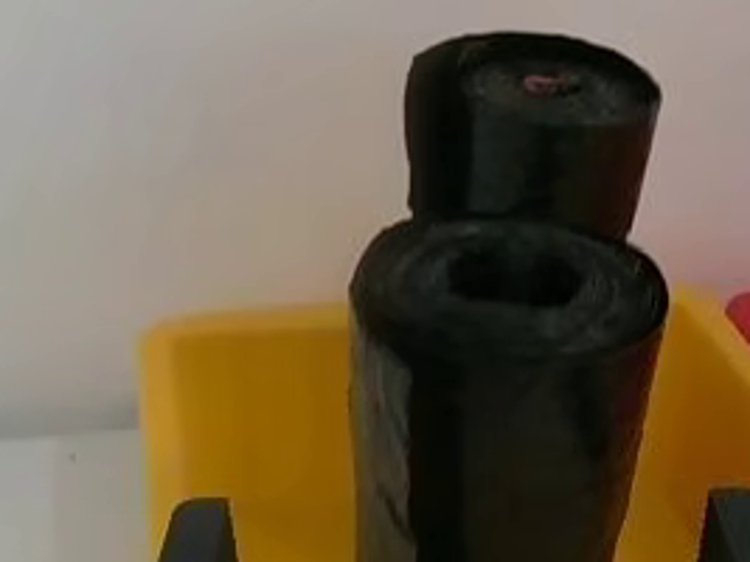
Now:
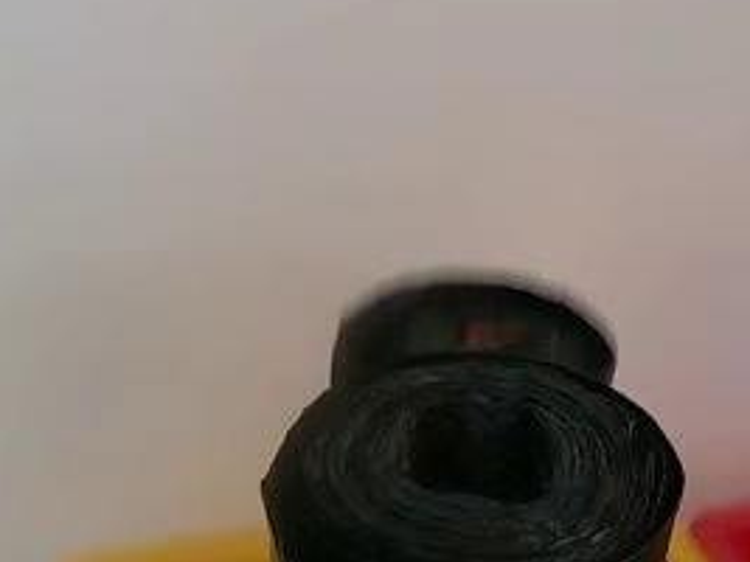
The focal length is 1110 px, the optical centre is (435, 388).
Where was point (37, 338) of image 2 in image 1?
[125, 124]
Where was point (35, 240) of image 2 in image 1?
[123, 27]
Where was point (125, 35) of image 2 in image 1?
out of view
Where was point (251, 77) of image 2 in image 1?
out of view
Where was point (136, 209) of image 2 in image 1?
out of view
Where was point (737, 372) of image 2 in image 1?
out of view
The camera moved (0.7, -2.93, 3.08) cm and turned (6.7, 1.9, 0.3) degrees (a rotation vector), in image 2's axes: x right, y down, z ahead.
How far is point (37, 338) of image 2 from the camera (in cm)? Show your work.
In image 1: (125, 124)
Lens distortion: small
With the camera's turn undone = (125, 124) rotated by (-6.7, -1.9, -0.3) degrees = (91, 258)
Disparity in y = 258 - 338 = -80 px
Pixels from centre = 258 - 388 = -130 px
Depth = (focal length * move down - pixels from centre * move ahead) / disparity = (1110 * (-2.93) - (-130) * 3.08) / (-80) = (-3252.3 - (-400.4)) / (-80) = -2851.9 / (-80) = 35.6 cm
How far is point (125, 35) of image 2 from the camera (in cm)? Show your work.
In image 1: out of view, so can't triangulate
Estimated depth: about 30.4 cm
